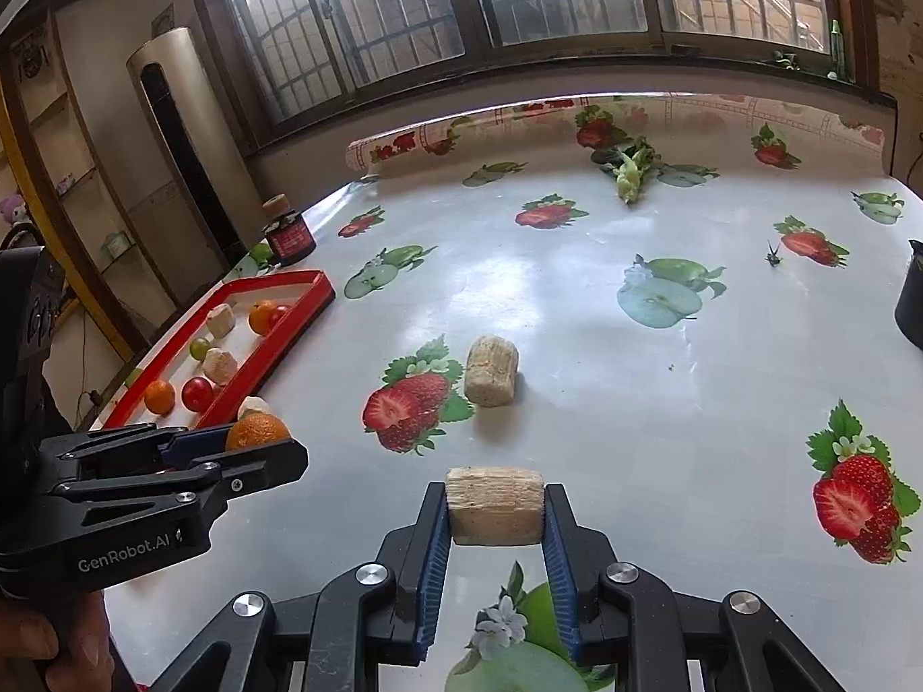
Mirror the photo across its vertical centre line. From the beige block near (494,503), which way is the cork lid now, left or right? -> right
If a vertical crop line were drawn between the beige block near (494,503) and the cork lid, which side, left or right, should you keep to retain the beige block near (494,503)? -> right
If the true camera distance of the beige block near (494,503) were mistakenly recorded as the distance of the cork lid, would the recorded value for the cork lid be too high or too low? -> too low
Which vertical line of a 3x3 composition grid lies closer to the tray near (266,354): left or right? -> left
